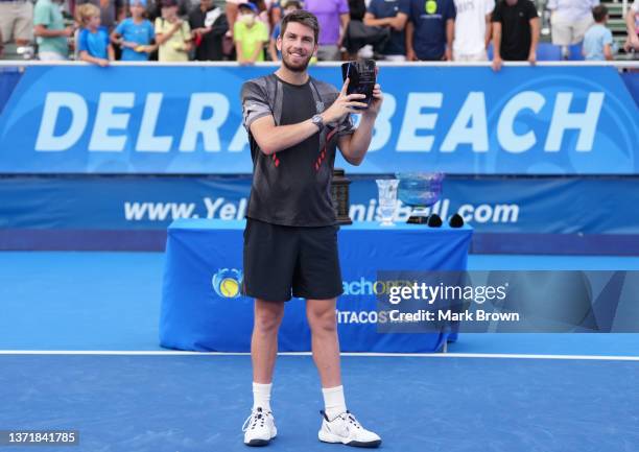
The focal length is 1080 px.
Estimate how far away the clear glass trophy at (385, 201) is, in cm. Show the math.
Opposite edges: (387, 178), (387, 225)
Physical size ≈ 35.0 cm
Apparent size = 225 − 178 = 47 px
Distance from the camera = focal length × physical size ÷ apparent size = 1080 × 35.0 ÷ 47 = 804.3 cm
